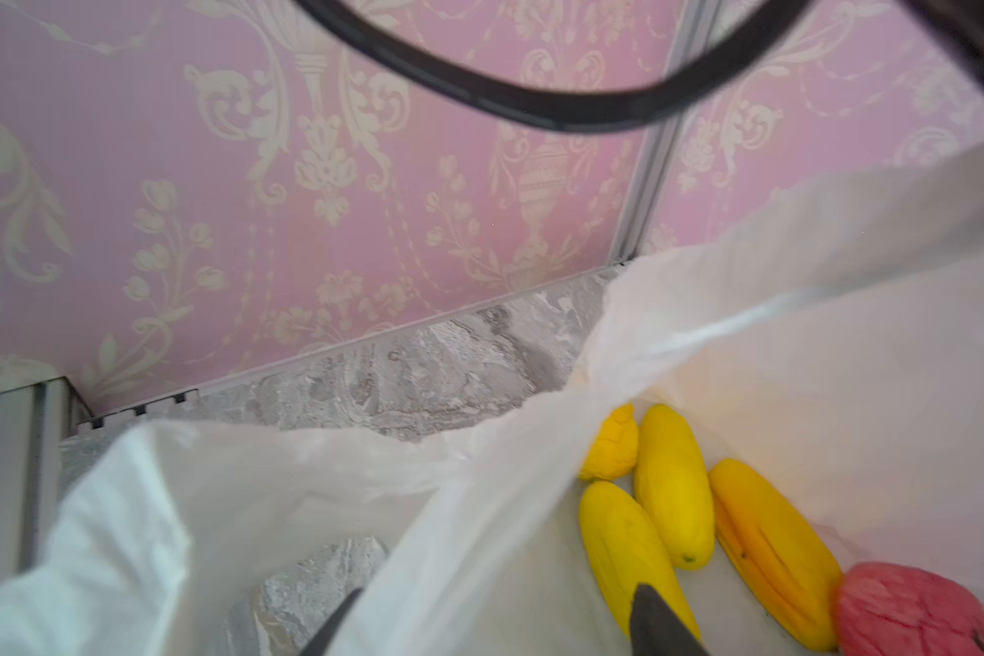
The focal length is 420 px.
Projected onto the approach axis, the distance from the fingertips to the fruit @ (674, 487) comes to 0.186 metres.
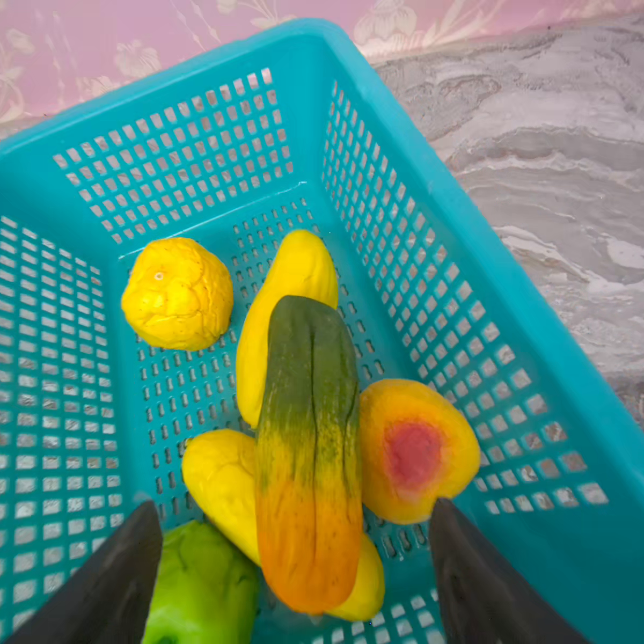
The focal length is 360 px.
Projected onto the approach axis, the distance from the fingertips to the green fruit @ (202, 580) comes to 0.034 metres.
